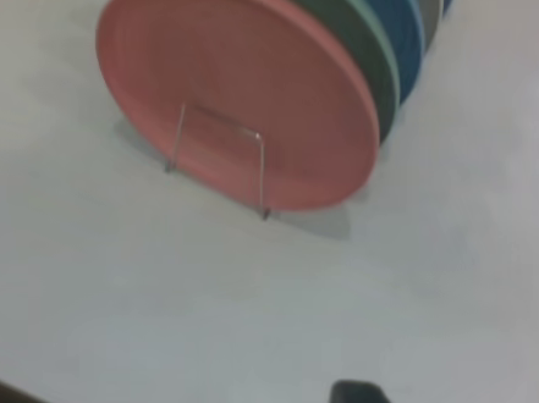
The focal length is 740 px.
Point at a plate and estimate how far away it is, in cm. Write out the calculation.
Pixel: (232, 61)
Edges: (105, 8), (373, 165)
Size in the image = sqrt((373 - 105)^2 + (165 - 8)^2) = 311 px
True size ≈ 19.4 cm
Depth = focal length * true size / size in the image = 740 * 19.4 / 311 = 46.2 cm
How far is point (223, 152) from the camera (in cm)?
55.2
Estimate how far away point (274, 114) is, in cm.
49.0
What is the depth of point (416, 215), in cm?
56.0
